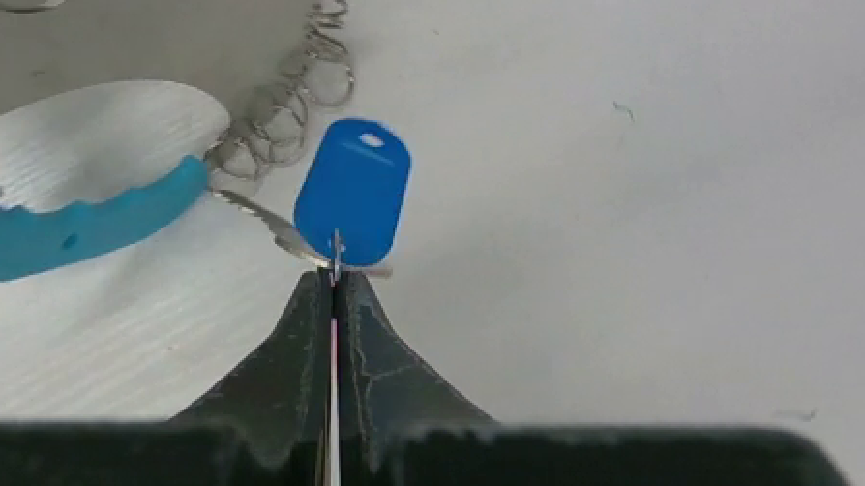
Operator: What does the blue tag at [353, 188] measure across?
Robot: Approx. 2.1 centimetres
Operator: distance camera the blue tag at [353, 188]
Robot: Approx. 16.0 centimetres
